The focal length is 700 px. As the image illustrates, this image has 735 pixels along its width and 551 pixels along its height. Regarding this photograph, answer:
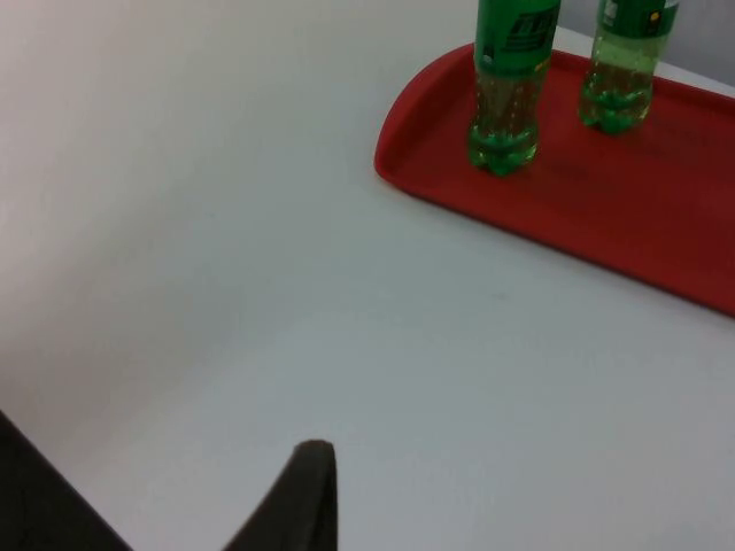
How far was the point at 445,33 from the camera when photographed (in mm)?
771

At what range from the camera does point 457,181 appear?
0.598 meters

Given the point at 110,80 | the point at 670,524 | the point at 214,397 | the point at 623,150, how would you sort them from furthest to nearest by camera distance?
the point at 110,80 > the point at 623,150 > the point at 214,397 > the point at 670,524

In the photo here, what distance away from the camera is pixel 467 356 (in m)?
0.481

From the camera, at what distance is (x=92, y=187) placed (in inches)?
24.19

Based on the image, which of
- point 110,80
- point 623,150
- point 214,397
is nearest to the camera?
point 214,397

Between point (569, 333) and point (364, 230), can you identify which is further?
point (364, 230)

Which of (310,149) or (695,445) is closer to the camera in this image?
(695,445)

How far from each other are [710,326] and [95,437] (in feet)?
1.376

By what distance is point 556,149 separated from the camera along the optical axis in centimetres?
62.3

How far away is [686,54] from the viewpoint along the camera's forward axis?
2.397ft

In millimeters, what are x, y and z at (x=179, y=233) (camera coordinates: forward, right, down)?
(572, -152, -51)

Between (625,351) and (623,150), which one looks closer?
(625,351)

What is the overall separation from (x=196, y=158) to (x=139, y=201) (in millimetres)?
69

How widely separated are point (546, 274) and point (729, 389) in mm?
144

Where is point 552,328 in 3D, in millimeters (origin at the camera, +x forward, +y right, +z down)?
(495, 132, 24)

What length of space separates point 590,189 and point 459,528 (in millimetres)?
317

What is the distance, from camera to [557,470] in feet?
1.389

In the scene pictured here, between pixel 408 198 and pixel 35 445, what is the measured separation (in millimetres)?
336

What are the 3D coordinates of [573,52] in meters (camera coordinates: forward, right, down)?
(0.736, 0.216, -0.254)

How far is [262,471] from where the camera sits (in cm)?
43.0

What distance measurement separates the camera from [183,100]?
2.299 feet

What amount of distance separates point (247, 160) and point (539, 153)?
0.855 ft
